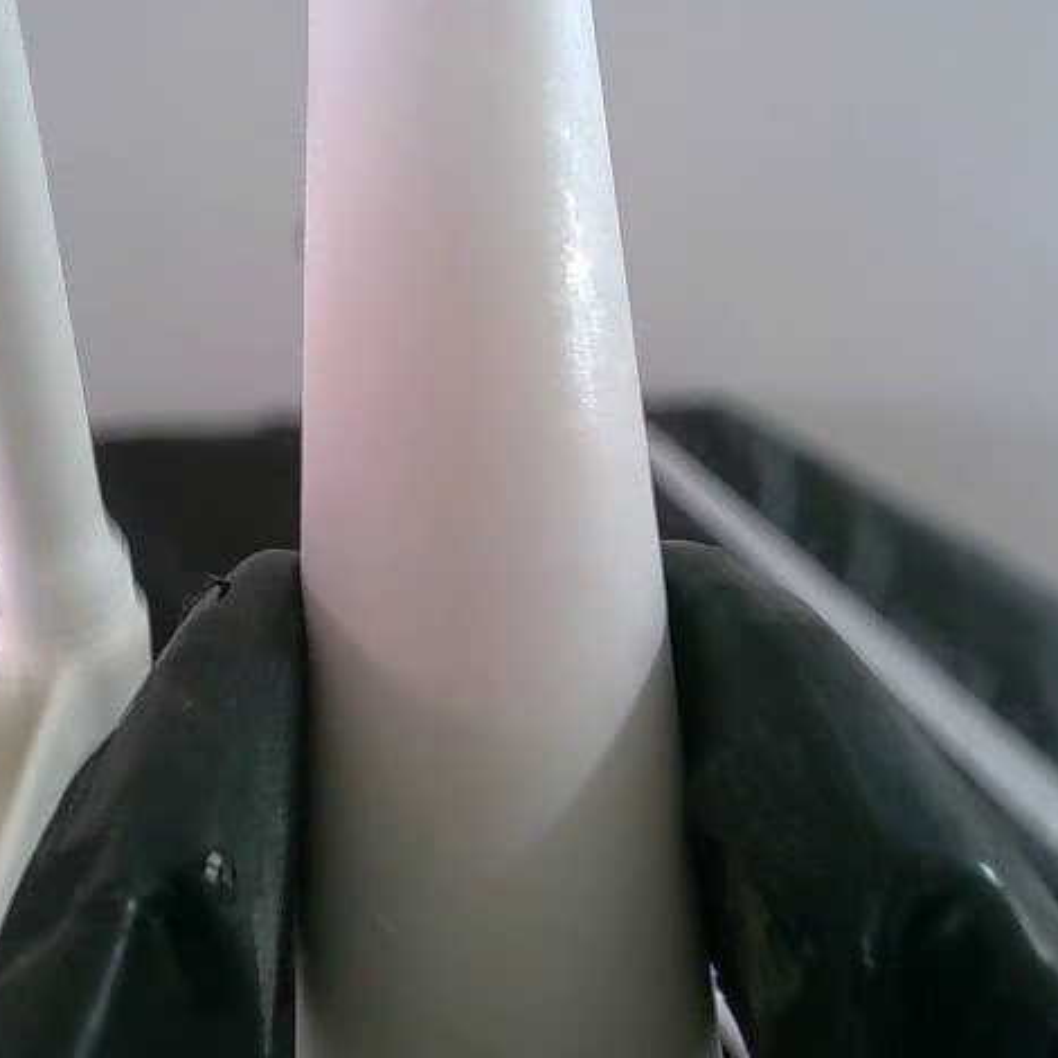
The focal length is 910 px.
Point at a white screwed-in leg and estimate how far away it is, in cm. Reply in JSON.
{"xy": [500, 890], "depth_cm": 6.7}
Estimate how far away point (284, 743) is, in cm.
6.8
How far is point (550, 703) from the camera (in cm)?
6.9
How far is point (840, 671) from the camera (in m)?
0.066
